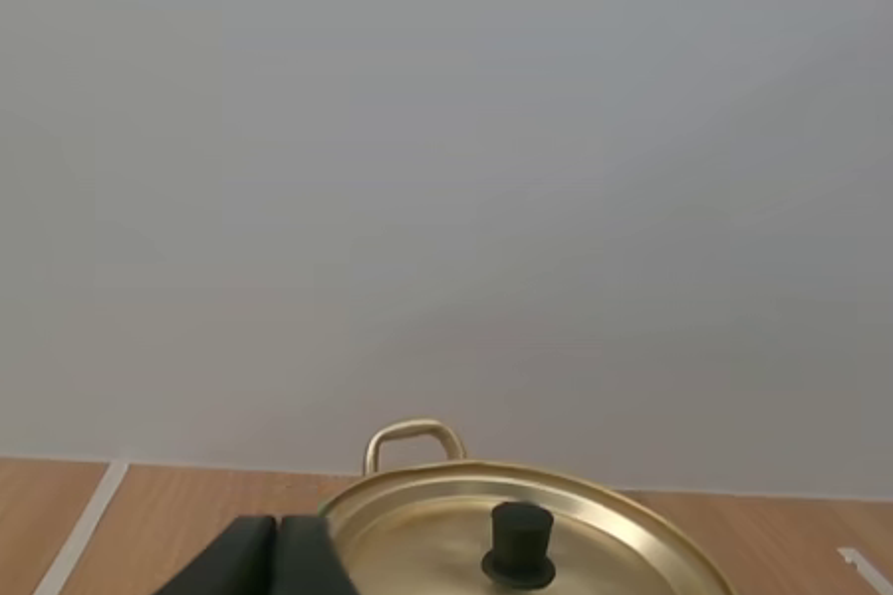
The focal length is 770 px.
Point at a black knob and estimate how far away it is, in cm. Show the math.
Position in the image: (514, 562)
Endpoints: (518, 502), (518, 588)
Apparent size = 588 - 502 = 86 px
True size ~ 3.1 cm
Distance = focal length * true size / apparent size = 770 * 3.1 / 86 = 27.8 cm
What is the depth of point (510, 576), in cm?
28.7
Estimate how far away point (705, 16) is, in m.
0.406
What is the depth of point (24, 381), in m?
0.491
